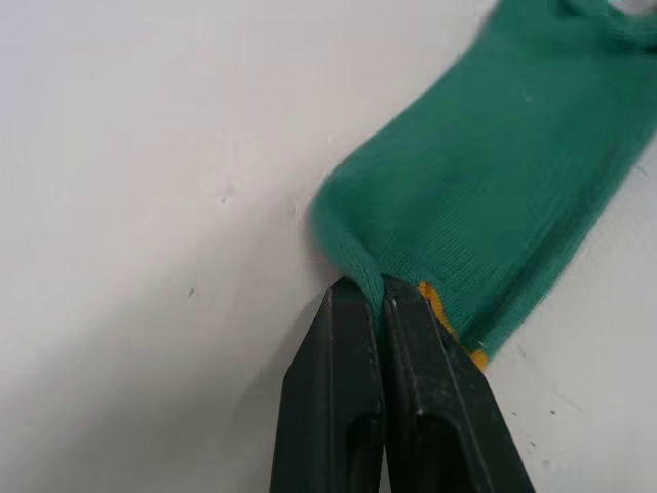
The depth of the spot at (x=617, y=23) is 0.152 metres.
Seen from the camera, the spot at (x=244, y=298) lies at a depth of 0.101 metres.
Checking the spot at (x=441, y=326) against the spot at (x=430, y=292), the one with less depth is the spot at (x=441, y=326).
